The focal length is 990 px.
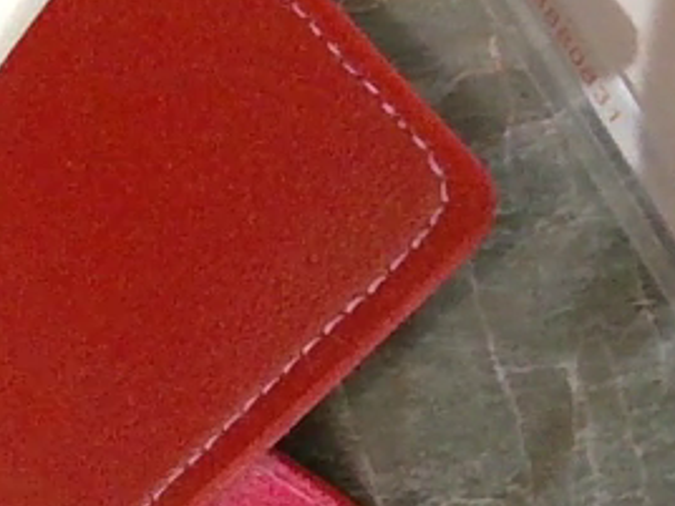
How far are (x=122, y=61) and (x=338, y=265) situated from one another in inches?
1.45

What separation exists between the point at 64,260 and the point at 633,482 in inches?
2.68

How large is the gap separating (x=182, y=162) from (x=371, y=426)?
0.04 metres

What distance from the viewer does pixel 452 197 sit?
0.09m

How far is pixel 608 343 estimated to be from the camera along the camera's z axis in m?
0.11

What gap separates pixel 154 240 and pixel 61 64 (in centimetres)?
2.6

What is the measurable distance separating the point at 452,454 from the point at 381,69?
1.76 inches

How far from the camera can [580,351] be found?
4.24 inches

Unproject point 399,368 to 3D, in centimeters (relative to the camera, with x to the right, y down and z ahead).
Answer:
(0.7, 1.3, 11.5)

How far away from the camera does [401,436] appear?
0.378 ft

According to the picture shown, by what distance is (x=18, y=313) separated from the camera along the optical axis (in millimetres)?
116

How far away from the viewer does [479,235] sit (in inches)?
3.68

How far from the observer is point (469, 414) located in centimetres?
11.2

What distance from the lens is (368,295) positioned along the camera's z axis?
9.5 cm

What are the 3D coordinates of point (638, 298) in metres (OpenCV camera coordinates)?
(0.031, 0.005, 0.105)

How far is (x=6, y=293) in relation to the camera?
0.12 m

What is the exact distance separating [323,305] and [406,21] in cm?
3.5

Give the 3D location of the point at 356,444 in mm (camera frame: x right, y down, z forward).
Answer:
(2, 23, 117)
